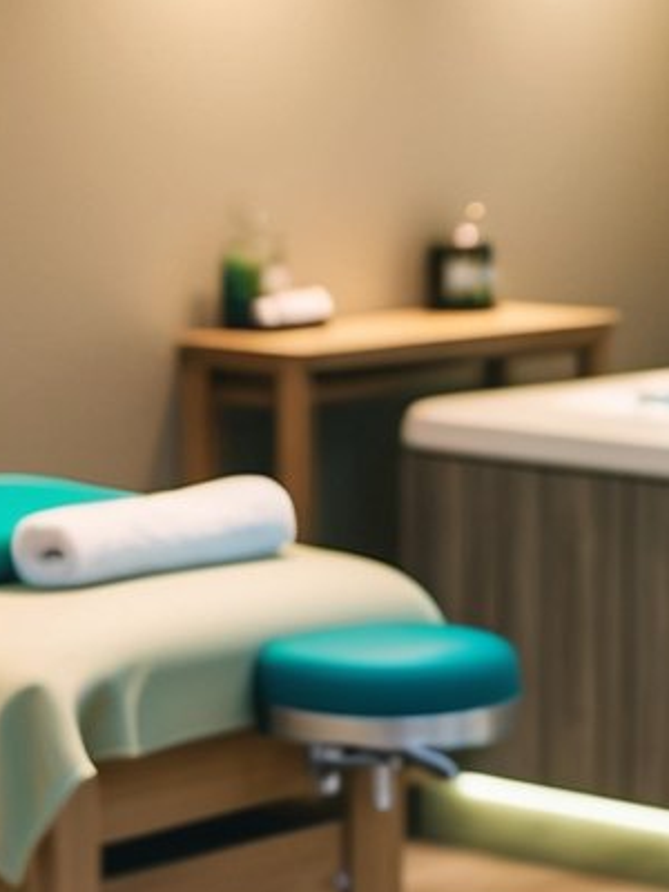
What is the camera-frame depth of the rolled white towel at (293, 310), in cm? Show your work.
Opposite edges: (252, 311), (334, 303)
Physical span across the view ≈ 12.3 cm
Apparent span = sqrt((334 - 252)^2 + (311 - 303)^2) = 82 px
Focal length ≈ 3350 px
Depth = focal length * physical span / apparent span = 3350 * 12.3 / 82 = 502.5 cm
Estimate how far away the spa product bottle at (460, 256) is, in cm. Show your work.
Opposite edges: (470, 203), (469, 311)
Physical span across the view ≈ 17.0 cm
Apparent span = sqrt((470 - 469)^2 + (311 - 203)^2) = 108 px
Depth = focal length * physical span / apparent span = 3350 * 17.0 / 108 = 527.3 cm
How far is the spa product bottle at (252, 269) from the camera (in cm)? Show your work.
Opposite edges: (249, 208), (247, 329)
Physical span across the view ≈ 17.9 cm
Apparent span = sqrt((249 - 247)^2 + (329 - 208)^2) = 121 px
Depth = focal length * physical span / apparent span = 3350 * 17.9 / 121 = 495.6 cm
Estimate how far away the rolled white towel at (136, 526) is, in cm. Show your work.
Opposite edges: (10, 555), (296, 512)
Physical span across the view ≈ 29.4 cm
Apparent span = sqrt((296 - 10)^2 + (555 - 512)^2) = 289 px
Depth = focal length * physical span / apparent span = 3350 * 29.4 / 289 = 340.8 cm
